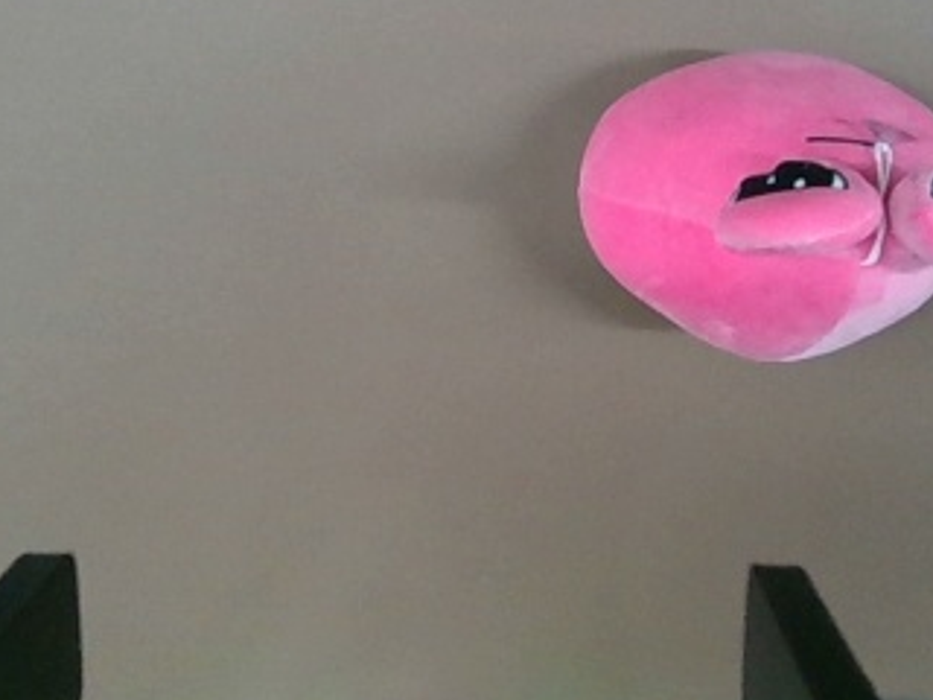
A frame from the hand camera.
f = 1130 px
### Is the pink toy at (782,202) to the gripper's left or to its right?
That's right.

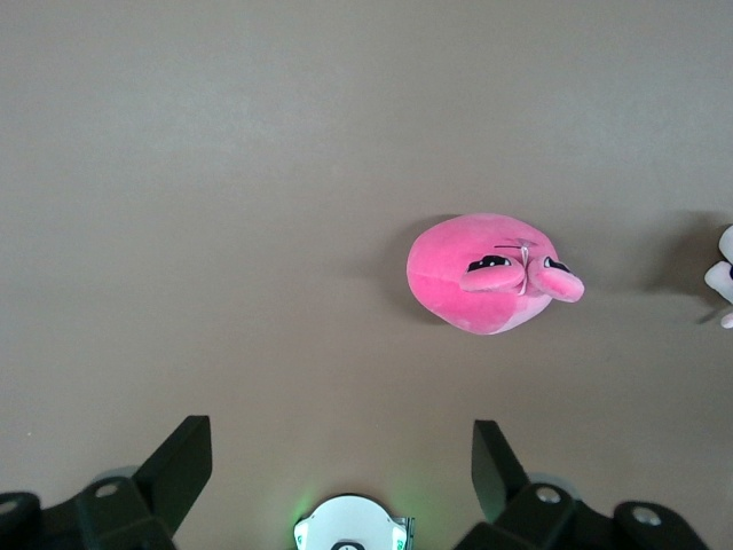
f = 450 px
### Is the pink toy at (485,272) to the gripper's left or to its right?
That's right.

